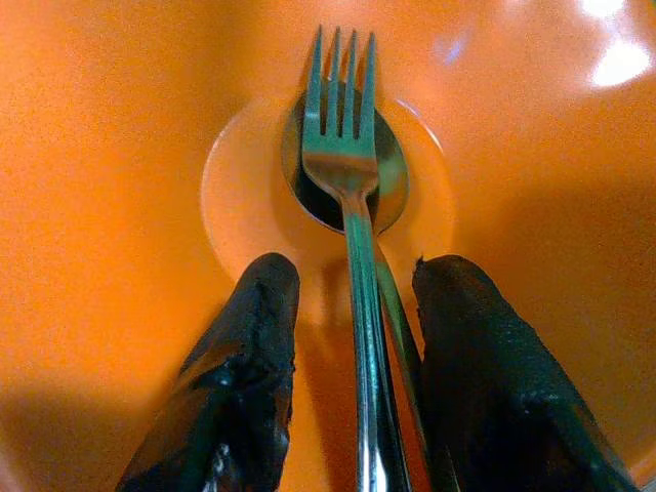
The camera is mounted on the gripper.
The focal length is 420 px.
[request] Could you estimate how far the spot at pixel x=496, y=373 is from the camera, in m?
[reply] 0.063
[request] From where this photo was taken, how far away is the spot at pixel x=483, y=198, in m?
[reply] 0.149
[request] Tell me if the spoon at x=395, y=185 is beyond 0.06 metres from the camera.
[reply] Yes
